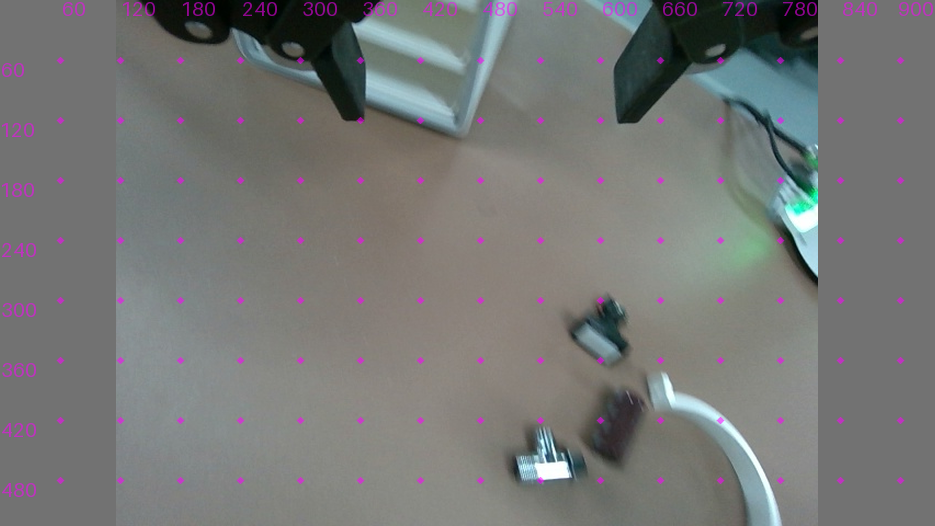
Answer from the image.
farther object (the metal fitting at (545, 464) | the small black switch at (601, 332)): The small black switch.
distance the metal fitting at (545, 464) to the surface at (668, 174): 16.9 in.
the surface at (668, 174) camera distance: 23.0 in.
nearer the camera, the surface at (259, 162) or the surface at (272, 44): The surface at (272, 44).
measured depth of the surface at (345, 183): 17.9 in.
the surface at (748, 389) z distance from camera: 17.6 in.
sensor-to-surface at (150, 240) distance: 14.9 in.
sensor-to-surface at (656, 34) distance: 4.7 in.
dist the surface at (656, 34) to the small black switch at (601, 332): 12.7 in.
